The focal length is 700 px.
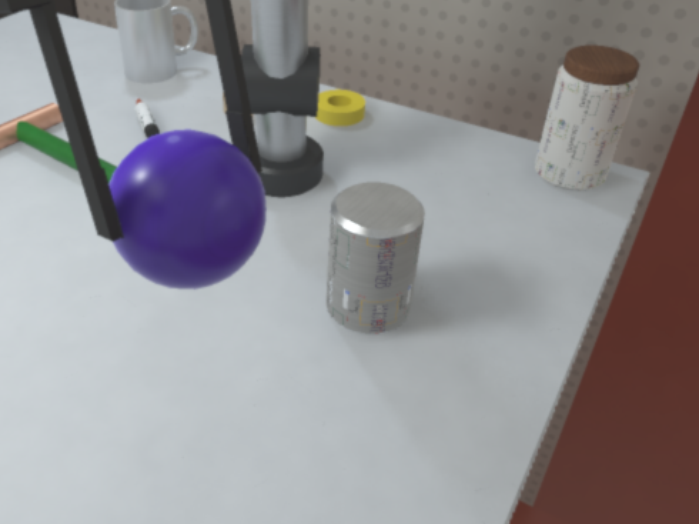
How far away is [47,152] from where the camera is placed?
76.9cm

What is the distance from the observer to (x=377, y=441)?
0.514 meters

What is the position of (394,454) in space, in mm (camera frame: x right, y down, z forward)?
(31, 136, 507)

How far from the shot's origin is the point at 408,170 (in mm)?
805

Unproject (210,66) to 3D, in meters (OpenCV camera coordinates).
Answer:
(-0.205, -0.288, 1.002)

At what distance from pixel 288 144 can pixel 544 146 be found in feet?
0.922

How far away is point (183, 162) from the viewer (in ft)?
0.848

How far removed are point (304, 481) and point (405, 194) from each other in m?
0.233

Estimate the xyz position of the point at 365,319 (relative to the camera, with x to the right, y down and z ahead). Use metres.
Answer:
(0.012, 0.047, 0.581)

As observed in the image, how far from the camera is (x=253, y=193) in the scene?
0.273 meters

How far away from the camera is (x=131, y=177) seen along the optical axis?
0.851 feet

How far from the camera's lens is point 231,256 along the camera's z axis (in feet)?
0.891

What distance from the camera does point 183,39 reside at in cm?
118.6

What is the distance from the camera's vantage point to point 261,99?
26.91 inches
